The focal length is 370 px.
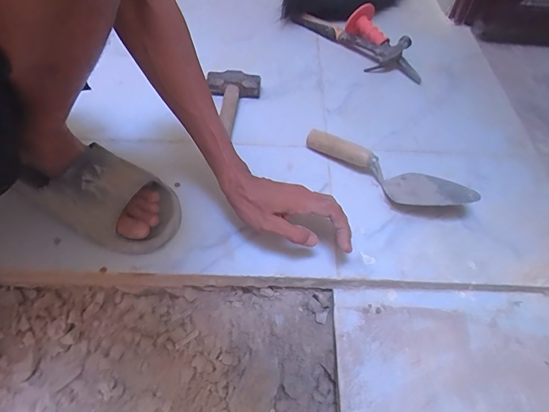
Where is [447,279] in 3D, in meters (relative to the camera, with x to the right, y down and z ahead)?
(0.239, 0.102, 0.515)

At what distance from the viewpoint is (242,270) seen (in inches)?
20.33

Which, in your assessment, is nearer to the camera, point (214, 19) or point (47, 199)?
point (47, 199)

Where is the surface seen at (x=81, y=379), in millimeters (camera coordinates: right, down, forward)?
(-247, 222, 479)

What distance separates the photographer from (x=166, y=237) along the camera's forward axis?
1.695 ft

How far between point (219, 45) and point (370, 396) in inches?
31.57

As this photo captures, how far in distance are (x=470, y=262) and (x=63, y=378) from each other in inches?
22.41

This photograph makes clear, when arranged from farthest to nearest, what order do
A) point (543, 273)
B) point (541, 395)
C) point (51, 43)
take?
point (543, 273) → point (541, 395) → point (51, 43)

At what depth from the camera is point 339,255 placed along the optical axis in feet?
1.745

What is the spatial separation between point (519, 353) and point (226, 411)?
1.250 ft

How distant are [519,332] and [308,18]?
744 mm

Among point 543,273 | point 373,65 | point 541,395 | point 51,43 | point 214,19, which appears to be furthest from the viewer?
point 214,19

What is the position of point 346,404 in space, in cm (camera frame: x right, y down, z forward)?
(8.5, 23.4, 44.2)

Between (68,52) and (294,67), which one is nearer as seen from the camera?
(68,52)

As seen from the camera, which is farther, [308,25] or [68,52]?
[308,25]

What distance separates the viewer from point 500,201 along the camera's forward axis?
613mm

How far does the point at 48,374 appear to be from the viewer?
1.592ft

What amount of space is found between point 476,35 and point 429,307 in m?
0.747

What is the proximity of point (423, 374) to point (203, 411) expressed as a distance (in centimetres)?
27.7

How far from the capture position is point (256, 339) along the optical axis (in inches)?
20.26

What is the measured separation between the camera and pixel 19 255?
1.729 ft

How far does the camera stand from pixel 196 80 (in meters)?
0.457

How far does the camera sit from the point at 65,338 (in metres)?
0.503
